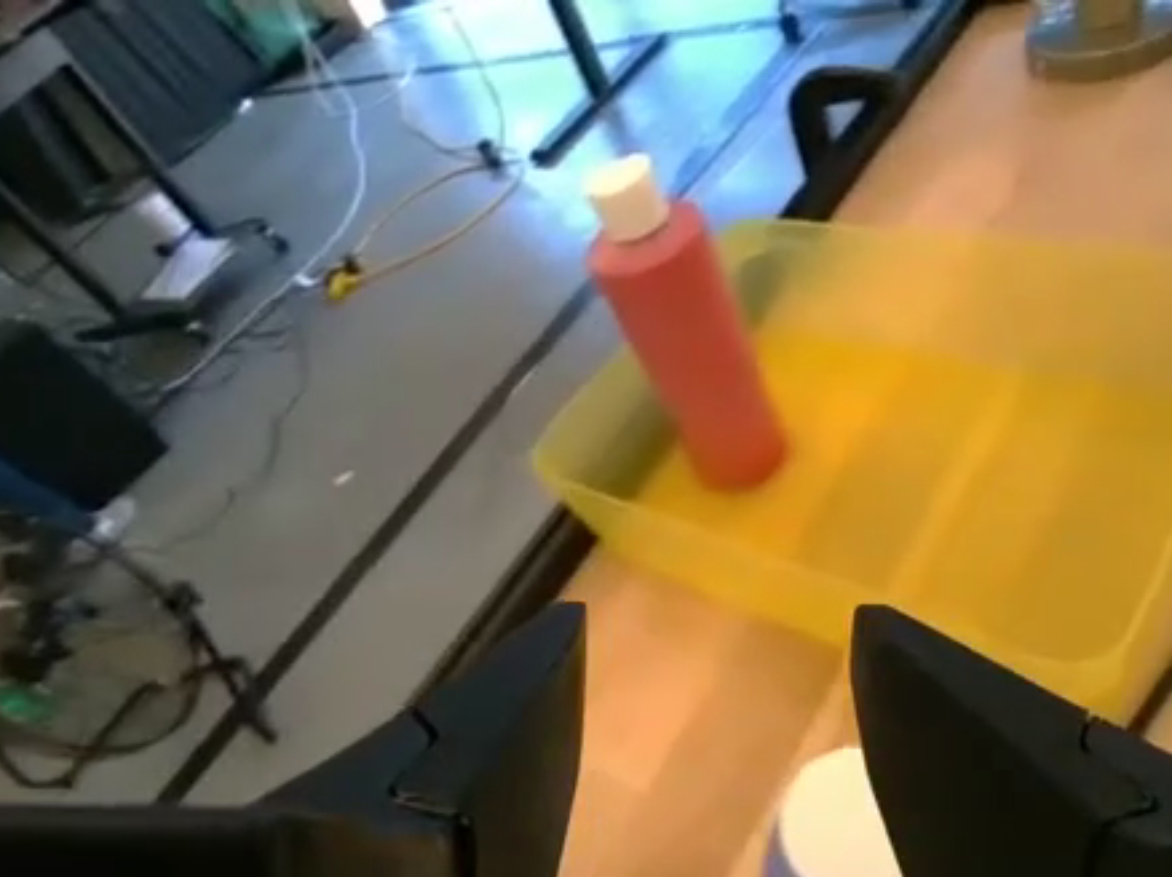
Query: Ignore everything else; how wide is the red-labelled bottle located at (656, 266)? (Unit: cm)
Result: 4.8
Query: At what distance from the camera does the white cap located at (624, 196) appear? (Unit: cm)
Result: 32.4
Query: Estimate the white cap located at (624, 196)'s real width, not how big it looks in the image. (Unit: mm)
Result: 24
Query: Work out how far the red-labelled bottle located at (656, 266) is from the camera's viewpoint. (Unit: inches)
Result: 13.1
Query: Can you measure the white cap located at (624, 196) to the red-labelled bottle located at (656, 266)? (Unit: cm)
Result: 2.8
